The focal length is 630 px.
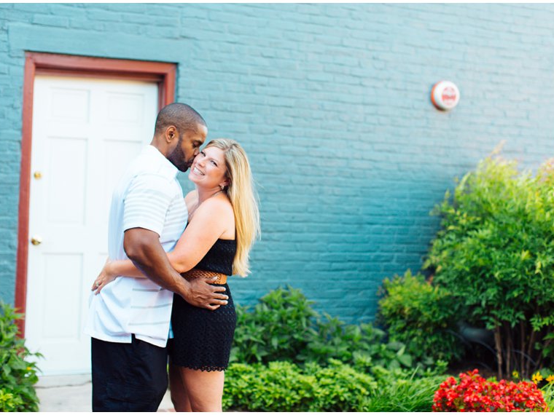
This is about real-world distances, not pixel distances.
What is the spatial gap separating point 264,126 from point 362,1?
151cm

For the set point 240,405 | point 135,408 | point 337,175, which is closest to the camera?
point 135,408

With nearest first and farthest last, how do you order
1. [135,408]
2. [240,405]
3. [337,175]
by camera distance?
[135,408]
[240,405]
[337,175]

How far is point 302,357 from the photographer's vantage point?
16.6 ft

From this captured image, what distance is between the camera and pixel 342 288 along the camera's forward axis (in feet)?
18.9

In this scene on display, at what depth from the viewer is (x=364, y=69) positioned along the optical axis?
5.77 m

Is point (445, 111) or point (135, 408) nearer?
point (135, 408)

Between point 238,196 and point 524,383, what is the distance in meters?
2.20

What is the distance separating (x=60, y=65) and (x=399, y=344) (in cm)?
360

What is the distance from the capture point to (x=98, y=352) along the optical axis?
262 centimetres

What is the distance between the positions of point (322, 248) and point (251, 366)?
142 cm

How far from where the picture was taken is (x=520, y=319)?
4.99m

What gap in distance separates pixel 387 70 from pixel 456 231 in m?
1.63

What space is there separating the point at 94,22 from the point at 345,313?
330 cm

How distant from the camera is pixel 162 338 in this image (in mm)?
2615

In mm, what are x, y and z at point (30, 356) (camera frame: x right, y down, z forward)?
(-1934, 1172, 4921)

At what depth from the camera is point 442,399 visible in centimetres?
377

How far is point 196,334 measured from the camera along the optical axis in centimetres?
265

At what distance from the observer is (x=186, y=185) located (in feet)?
17.0

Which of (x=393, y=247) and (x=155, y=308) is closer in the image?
(x=155, y=308)

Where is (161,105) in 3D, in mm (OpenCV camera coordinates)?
(-971, -855, 5261)

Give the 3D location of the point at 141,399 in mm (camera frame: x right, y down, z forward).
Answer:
(-556, 789, 2572)

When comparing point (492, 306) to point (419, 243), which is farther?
point (419, 243)
